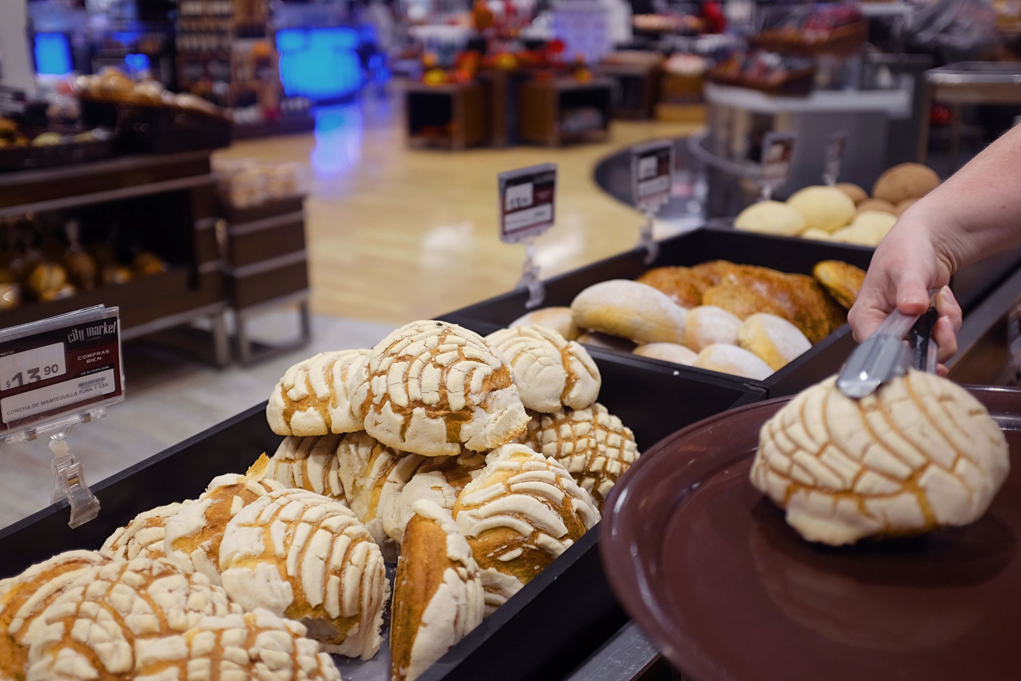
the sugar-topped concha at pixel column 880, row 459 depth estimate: 62.1 cm
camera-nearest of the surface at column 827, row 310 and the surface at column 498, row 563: The surface at column 498, row 563
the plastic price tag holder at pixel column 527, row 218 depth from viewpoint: 119.0 cm
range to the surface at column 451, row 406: 77.6 cm
